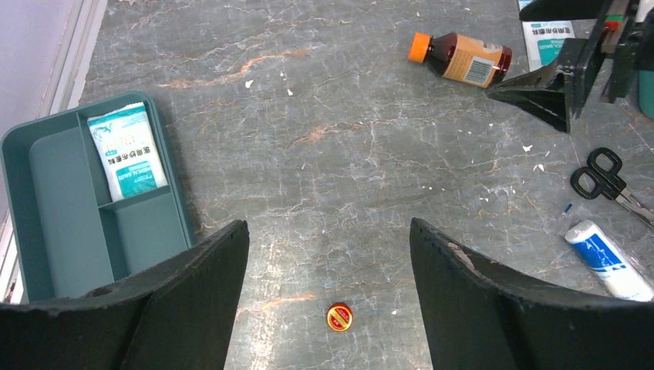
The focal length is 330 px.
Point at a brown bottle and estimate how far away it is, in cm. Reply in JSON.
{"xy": [466, 59], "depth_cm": 33.6}
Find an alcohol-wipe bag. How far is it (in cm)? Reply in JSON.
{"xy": [121, 132], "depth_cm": 34.9}
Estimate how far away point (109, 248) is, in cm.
31.8
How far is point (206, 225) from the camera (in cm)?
34.4
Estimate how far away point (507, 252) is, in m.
0.342
